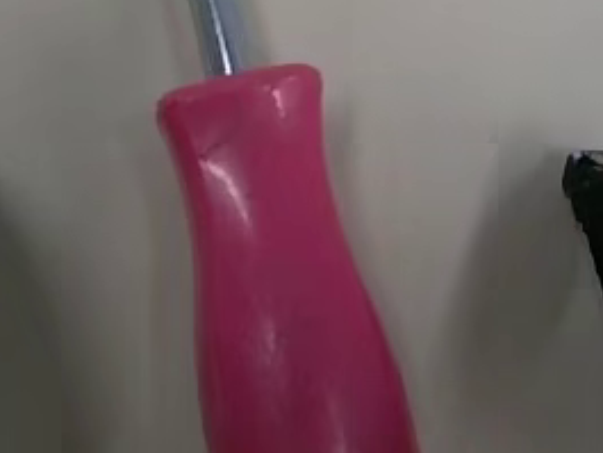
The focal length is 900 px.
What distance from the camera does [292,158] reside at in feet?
0.295

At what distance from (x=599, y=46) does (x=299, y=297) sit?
5.0 centimetres

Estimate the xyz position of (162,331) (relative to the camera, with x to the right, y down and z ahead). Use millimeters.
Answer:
(-16, 12, 101)

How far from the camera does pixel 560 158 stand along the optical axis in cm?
10.8

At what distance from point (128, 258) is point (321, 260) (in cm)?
2.4

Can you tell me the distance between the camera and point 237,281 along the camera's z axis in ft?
0.291

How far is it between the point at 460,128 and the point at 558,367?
2.9 centimetres

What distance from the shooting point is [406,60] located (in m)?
0.107

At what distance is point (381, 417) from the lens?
8.9cm

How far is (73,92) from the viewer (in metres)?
0.101

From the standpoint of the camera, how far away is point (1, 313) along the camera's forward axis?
0.098 m

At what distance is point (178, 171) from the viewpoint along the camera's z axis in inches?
3.58

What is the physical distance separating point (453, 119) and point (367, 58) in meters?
0.013

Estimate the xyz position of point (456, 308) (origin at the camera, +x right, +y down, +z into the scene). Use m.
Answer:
(0.017, 0.009, 0.105)

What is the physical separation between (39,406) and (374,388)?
3.7 cm

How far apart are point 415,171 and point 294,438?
3.5 cm

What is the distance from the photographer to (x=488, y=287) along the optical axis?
0.106 metres

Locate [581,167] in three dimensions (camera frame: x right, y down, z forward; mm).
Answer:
(31, -7, 102)
